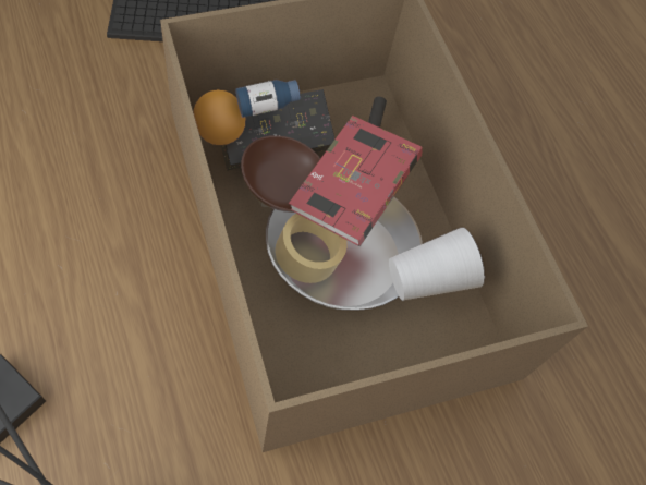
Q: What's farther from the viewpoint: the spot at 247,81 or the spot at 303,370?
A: The spot at 247,81.
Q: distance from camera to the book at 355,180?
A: 102.4 centimeters.
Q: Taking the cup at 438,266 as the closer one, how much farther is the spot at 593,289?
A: 16.9 centimeters.
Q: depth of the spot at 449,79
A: 107.0 centimeters.
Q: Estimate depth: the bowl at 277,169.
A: 111.4 centimeters.
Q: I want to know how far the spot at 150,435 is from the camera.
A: 98.1 centimeters.
